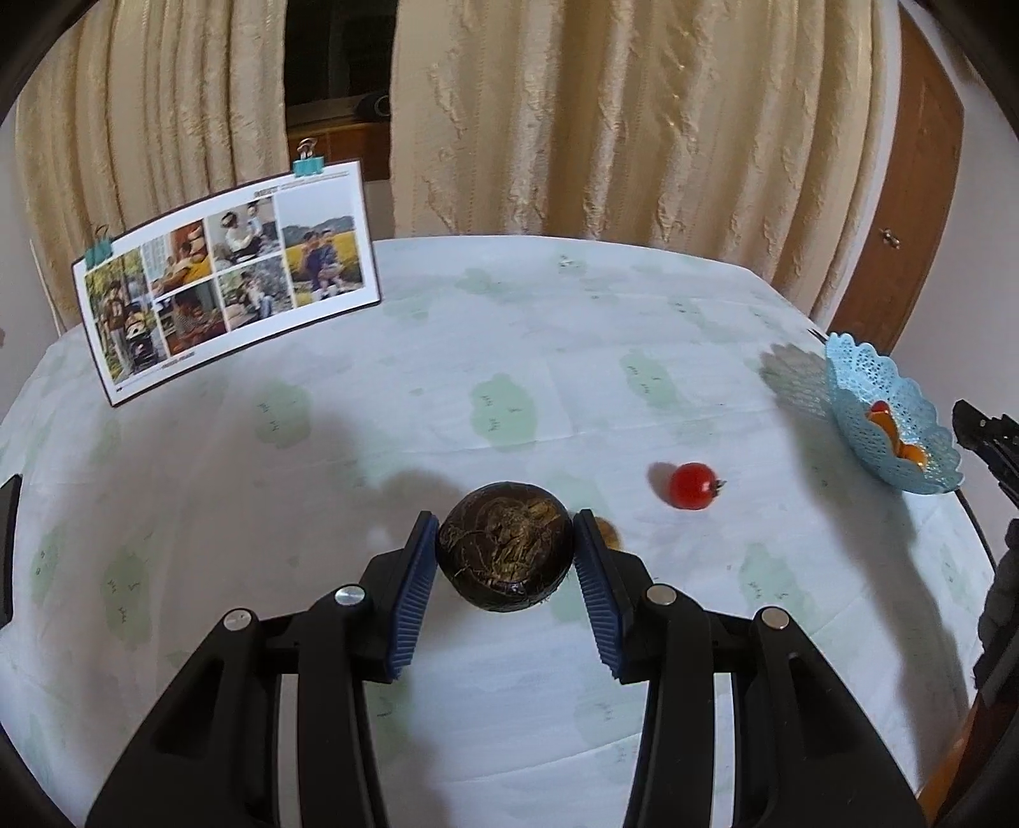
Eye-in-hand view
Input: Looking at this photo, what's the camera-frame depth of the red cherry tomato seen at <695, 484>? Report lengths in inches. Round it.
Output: Roughly 8 inches from the viewpoint.
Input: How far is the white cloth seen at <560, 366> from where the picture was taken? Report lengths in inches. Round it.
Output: The depth is 12 inches.
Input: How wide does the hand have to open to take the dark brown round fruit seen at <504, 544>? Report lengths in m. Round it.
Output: About 0.04 metres across.
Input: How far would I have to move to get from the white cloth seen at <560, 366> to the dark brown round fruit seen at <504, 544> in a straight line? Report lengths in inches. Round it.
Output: They're about 8 inches apart.
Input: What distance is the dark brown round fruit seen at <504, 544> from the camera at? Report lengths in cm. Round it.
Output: 10 centimetres.
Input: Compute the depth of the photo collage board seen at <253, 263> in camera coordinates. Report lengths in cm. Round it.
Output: Depth: 27 centimetres.
